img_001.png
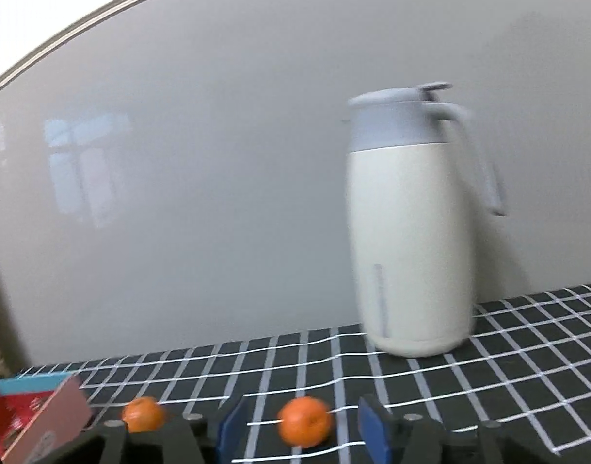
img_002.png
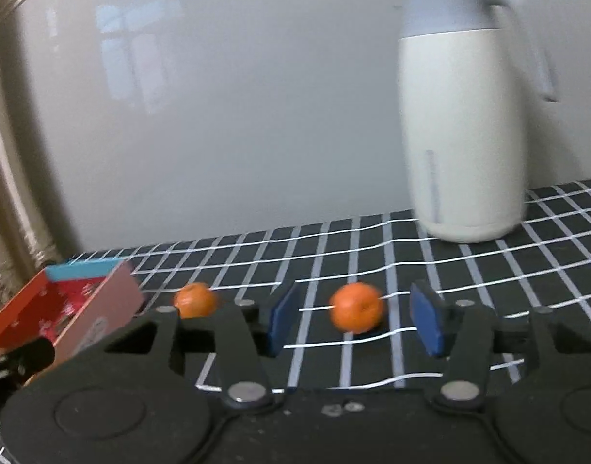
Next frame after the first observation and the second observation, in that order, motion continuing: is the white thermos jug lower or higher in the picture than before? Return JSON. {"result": "higher"}
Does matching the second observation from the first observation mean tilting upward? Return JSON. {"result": "no"}
